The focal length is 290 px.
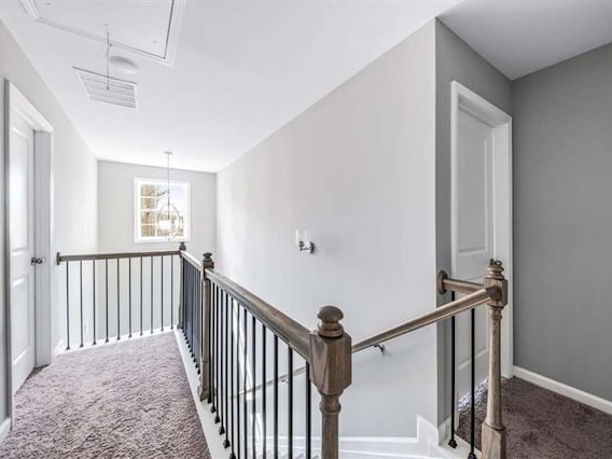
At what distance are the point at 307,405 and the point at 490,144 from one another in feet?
7.57

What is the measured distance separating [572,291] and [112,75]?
12.4ft

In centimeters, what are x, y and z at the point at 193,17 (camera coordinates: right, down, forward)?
(-65, -122, 165)

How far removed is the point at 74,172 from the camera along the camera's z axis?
3.40m

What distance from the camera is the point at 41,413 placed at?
5.96ft

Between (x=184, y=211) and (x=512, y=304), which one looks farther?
(x=184, y=211)

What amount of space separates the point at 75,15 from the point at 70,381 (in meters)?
2.47

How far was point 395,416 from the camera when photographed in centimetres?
181

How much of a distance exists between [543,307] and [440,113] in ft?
5.49

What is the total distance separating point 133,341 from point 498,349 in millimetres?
3170

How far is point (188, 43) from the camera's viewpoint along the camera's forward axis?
1866mm

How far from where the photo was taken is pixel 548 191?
2079 millimetres

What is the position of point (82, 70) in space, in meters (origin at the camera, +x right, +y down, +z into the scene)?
(-1.71, -1.22, 2.19)

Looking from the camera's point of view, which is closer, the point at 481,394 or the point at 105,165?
the point at 481,394

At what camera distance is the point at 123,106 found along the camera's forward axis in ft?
9.15

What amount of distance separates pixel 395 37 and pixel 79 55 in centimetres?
216

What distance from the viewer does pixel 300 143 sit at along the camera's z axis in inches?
116

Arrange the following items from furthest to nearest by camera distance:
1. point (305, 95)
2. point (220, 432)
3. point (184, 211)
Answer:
1. point (184, 211)
2. point (305, 95)
3. point (220, 432)

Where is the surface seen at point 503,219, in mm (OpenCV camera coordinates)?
(1512, -78, 2183)

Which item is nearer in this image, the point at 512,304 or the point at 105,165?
the point at 512,304

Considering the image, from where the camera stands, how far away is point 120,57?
2021 millimetres

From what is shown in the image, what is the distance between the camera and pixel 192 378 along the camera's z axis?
215 cm

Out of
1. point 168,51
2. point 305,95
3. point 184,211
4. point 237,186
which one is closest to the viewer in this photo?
point 168,51
